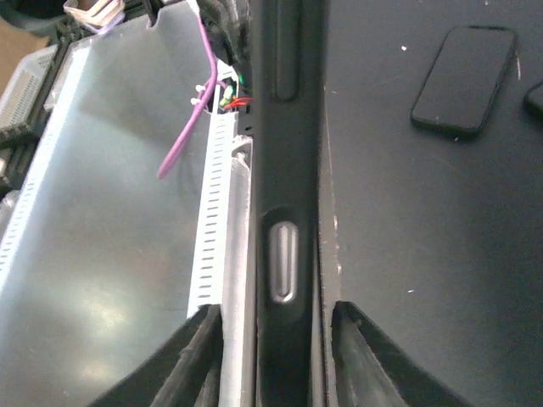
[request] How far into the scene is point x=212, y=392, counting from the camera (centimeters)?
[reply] 8.2 centimeters
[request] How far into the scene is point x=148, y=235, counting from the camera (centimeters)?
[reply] 44.4 centimeters
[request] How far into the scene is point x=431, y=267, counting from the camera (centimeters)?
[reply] 31.1 centimeters
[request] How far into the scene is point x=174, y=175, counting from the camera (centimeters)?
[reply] 47.5 centimeters
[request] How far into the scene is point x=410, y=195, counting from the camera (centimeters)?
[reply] 34.7 centimeters
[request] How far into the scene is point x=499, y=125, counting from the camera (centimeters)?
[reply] 34.7 centimeters
